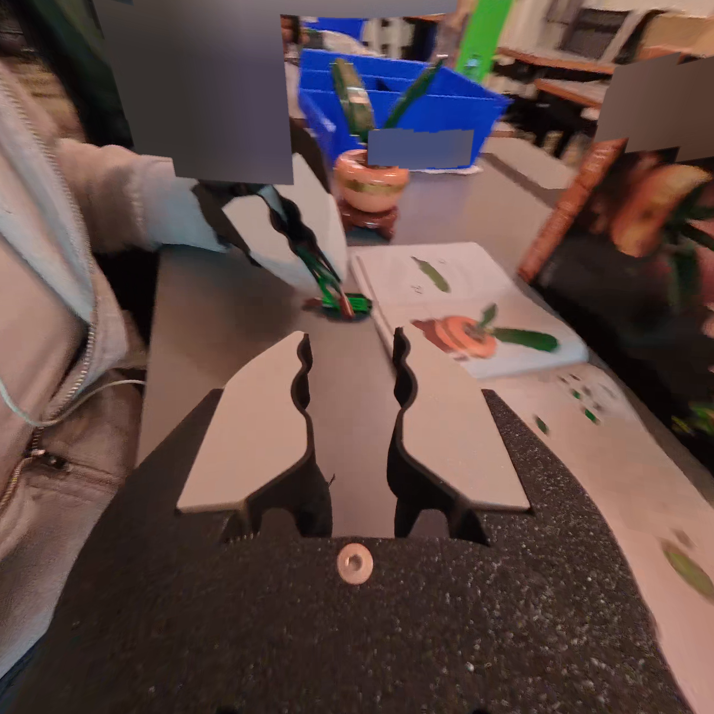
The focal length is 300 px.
Need to know the nearer one: the point at (349, 227) or the point at (34, 145). -> the point at (34, 145)
How far does the camera sit from the point at (601, 206)? -> about 0.259 m
Give an estimate of the distance between the point at (330, 480) and the point at (349, 227). -> about 0.288 m
From this vantage point, how far off is the point at (451, 92)? -> about 0.570 m
